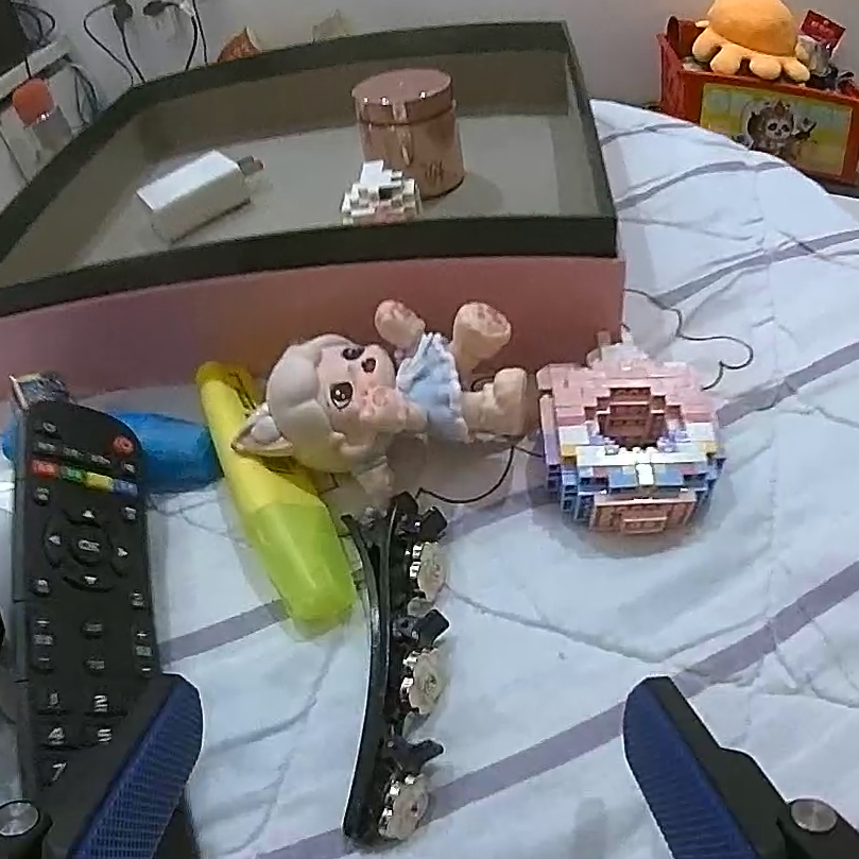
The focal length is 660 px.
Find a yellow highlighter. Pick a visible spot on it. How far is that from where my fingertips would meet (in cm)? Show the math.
Where the fingertips would meet: pixel (414, 695), depth ~ 12.9 cm
Yellow highlighter: pixel (289, 522), depth ~ 17.8 cm
Ahead = object depth - fingertip depth = 17.8 - 12.9 = 4.9 cm
Right of the fingertips ~ -3.4 cm
Down from the fingertips ~ -3.4 cm
Total distance = sqrt(ahead**2 + right**2 + down**2) = sqrt(4.9**2 + (-3.4)**2 + (-3.4)**2) = 6.9 cm
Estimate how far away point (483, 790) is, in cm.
14.1
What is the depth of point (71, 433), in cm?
18.4
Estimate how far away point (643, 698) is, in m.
0.105
